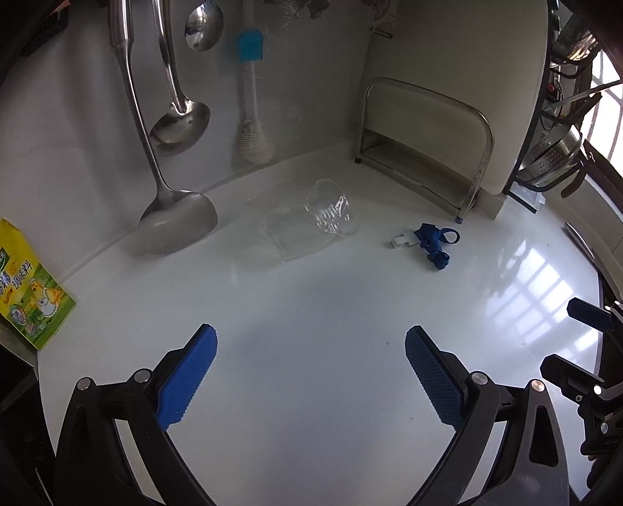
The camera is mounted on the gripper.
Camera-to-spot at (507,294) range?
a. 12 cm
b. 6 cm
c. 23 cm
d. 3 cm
c
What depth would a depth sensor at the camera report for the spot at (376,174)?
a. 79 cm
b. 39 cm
b
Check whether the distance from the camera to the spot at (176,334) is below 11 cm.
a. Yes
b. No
b
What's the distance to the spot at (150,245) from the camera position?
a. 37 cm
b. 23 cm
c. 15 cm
b
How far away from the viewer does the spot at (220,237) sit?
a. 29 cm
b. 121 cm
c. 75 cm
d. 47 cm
a
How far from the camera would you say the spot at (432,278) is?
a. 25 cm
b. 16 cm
a
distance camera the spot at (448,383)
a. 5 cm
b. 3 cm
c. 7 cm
c
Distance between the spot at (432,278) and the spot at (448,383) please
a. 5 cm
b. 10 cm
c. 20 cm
c
